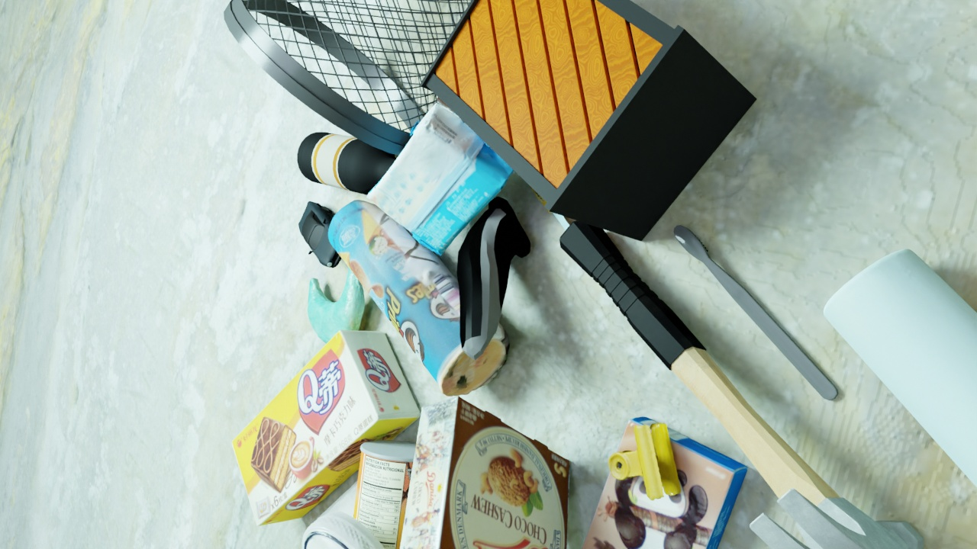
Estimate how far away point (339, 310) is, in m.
0.764
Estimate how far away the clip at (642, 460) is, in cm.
50.7
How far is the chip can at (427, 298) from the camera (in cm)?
68.5
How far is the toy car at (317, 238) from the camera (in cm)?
80.2
